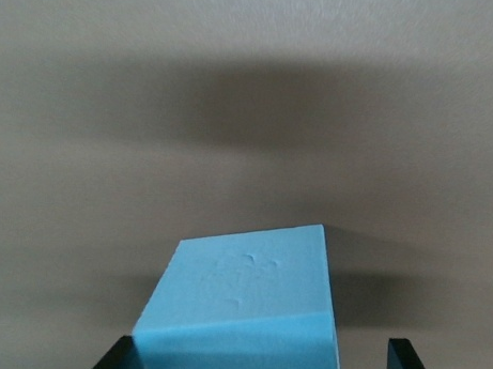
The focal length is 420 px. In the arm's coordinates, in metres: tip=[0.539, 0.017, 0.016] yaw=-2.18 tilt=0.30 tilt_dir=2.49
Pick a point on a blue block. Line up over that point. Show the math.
Blue block: pixel (236, 340)
Spot straight below the gripper: (267, 346)
Gap right in the picture ≈ -0.006 m
Gap up in the picture ≈ 0.029 m
Picture right, in the arm's axes = (cos(yaw), sin(yaw)) = (cos(-2.18), sin(-2.18)) = (-0.572, -0.820)
Picture up, in the arm's axes = (-sin(yaw), cos(yaw)) = (0.820, -0.572)
Move = gap right × picture right + gap up × picture up = -0.006 × (-0.572, -0.820) + 0.029 × (0.820, -0.572) = (0.027, -0.012) m
Target = tip + move = (0.539, 0.017) + (0.027, -0.012) = (0.566, 0.005) m
Distance to move = √(0.027² + (-0.012)²) = 0.030 m
Lined up before moving (within 0.02 m)? 0.030 ≥ 0.02, so no
